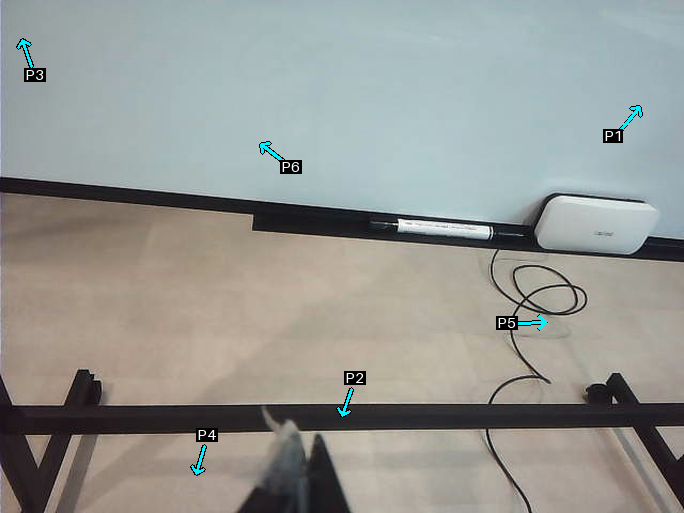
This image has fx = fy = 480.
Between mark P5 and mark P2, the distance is 0.991 metres.
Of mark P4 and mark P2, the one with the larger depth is mark P4.
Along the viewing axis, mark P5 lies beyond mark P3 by 1.118 metres.
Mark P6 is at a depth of 0.455 metres.
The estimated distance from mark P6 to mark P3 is 0.200 metres.
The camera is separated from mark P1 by 0.473 metres.
